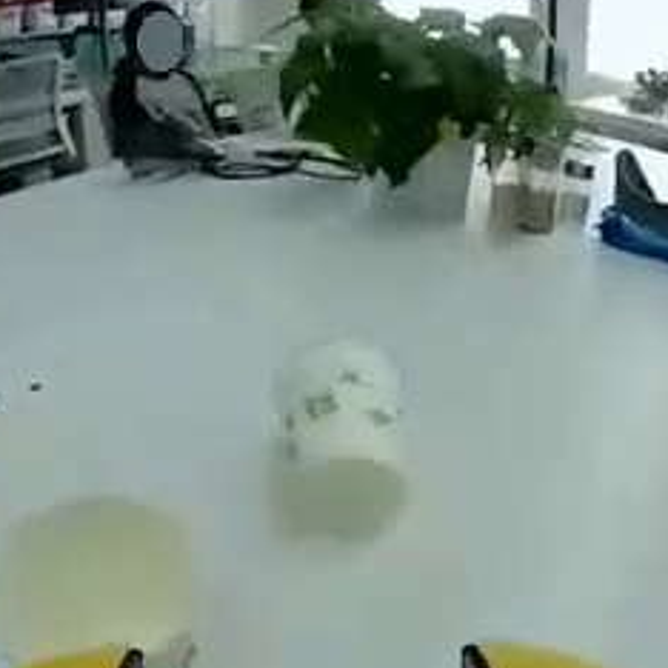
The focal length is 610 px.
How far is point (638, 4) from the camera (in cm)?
397.2
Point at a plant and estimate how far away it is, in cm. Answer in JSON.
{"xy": [386, 84], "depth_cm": 63.3}
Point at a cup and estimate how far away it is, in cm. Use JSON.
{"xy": [335, 389], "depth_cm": 29.7}
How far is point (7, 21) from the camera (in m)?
4.29
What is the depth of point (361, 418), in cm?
28.5
